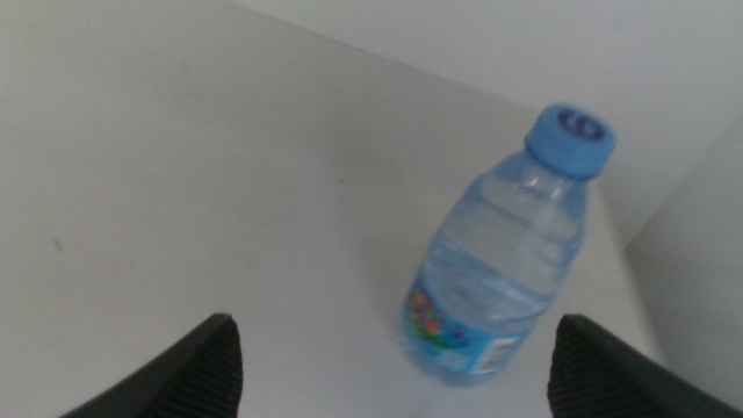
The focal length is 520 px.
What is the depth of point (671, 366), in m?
0.53
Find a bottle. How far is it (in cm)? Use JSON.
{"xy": [506, 242], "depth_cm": 21.6}
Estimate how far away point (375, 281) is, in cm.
32.9
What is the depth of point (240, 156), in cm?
38.2
